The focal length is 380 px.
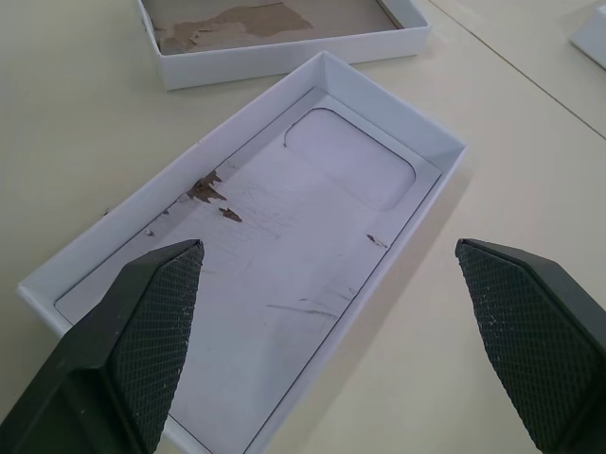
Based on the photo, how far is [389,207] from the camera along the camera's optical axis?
206 mm

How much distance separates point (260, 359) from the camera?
0.511 ft

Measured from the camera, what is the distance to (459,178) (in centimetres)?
23.2

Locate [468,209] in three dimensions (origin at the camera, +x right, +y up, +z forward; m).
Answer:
(0.101, 0.010, 0.220)

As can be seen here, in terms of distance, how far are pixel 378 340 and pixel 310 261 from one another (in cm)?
4.8

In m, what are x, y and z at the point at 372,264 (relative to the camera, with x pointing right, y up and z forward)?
(0.037, -0.019, 0.187)

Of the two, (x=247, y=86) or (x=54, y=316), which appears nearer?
(x=54, y=316)

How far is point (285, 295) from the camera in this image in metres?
0.173

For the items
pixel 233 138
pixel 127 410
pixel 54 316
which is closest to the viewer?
pixel 127 410

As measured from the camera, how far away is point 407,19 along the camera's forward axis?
0.286 meters

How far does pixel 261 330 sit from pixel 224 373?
0.023 metres

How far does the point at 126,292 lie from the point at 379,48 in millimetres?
255

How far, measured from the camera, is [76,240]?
0.146 meters

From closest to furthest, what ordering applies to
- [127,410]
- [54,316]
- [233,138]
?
1. [127,410]
2. [54,316]
3. [233,138]

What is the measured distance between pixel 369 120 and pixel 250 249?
0.116 metres

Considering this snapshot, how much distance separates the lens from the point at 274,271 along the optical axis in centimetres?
17.8

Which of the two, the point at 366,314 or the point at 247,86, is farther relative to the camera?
the point at 247,86

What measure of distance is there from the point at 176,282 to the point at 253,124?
141 millimetres

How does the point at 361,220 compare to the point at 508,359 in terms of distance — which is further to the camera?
the point at 361,220

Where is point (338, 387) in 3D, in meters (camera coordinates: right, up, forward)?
(0.017, -0.067, 0.156)

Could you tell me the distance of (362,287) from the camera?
18.1 centimetres

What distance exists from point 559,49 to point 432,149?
0.704ft

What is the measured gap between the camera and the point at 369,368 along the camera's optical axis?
0.163 metres
